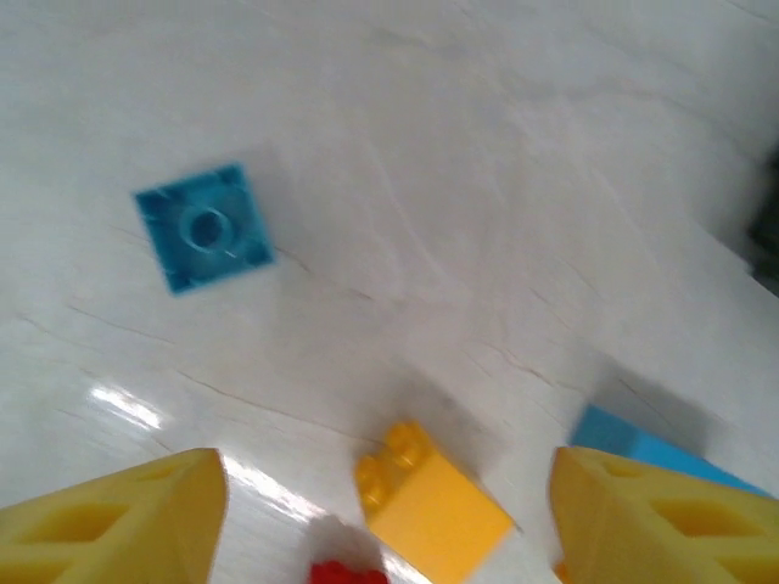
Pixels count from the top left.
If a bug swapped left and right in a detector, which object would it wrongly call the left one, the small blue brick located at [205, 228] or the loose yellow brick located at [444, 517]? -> the loose yellow brick
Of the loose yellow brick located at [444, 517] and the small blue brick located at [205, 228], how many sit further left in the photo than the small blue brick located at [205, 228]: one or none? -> none
